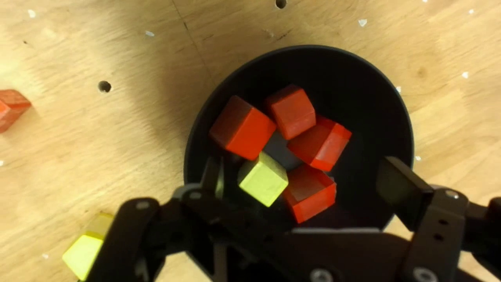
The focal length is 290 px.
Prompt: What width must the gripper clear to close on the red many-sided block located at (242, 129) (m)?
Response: roughly 0.043 meters

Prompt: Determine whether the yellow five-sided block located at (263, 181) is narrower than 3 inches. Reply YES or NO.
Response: YES

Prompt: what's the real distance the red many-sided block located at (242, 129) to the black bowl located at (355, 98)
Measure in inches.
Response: roughly 4.0 inches

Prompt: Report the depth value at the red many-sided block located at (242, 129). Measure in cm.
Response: roughly 21.2 centimeters

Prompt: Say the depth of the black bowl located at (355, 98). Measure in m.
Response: roughly 0.240 meters

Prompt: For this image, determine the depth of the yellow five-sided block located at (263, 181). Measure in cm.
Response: roughly 23.6 centimeters

